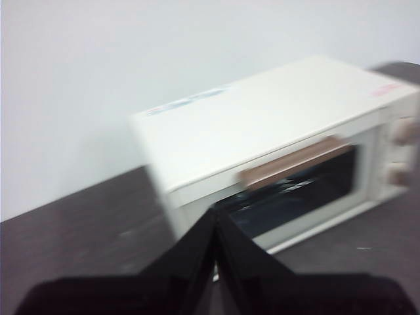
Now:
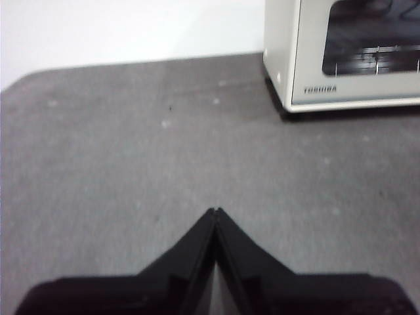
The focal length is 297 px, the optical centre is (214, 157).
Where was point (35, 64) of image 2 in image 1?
out of view
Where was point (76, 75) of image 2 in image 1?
out of view
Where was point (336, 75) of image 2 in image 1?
hidden
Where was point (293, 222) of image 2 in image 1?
out of view
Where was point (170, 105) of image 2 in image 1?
hidden
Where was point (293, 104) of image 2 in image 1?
hidden
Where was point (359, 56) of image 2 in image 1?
hidden
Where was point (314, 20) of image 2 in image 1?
hidden
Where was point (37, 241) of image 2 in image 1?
out of view
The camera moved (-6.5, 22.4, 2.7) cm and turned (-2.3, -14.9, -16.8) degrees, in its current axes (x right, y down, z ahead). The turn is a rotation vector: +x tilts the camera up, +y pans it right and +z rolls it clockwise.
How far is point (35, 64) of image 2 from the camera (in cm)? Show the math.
Same point in image 1: out of view, so can't triangulate
Depth by eye ≈ 67.0 cm
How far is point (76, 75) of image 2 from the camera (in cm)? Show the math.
Same point in image 1: out of view, so can't triangulate
Depth by eye ≈ 62.9 cm
